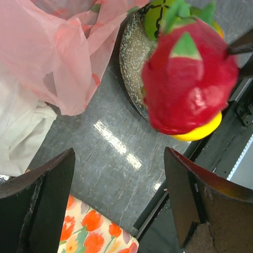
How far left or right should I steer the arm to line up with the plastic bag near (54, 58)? Probably 6.8 centimeters left.
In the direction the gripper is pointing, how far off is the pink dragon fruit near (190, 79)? That'd be 6.0 centimeters.
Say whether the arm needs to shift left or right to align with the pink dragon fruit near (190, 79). Looks like right.
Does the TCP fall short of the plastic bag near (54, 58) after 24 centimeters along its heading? no
